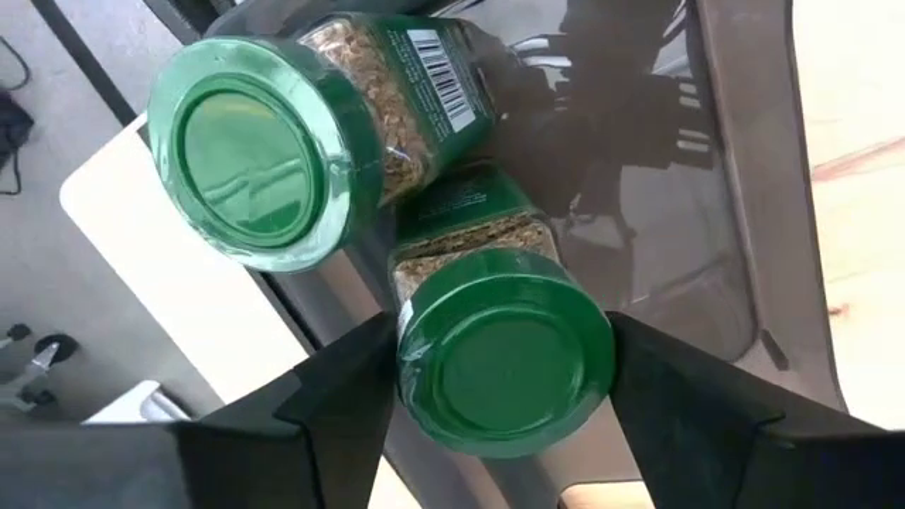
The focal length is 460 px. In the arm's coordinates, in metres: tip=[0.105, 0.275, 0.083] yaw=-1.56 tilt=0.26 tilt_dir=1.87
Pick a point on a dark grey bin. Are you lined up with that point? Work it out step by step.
Dark grey bin: pixel (679, 212)
Going straight down, the gripper lands at: (498, 338)
Offset right in the picture ≈ 0.055 m
Offset up in the picture ≈ 0.005 m
Picture right, in the arm's axes = (cos(yaw), sin(yaw)) = (cos(-1.56), sin(-1.56)) = (0.011, -1.000)
Picture up, in the arm's axes = (-sin(yaw), cos(yaw)) = (1.000, 0.011)
Move = offset right * picture right + offset up * picture up = 0.055 * (0.011, -1.000) + 0.005 * (1.000, 0.011) = (0.006, -0.055) m
Goal = tip + move = (0.105, 0.275) + (0.006, -0.055) = (0.111, 0.220) m
Distance to move = sqrt(0.006^2 + (-0.055)^2) = 0.055 m
Lined up (within 0.02 m)? 0.055 >= 0.02, so no
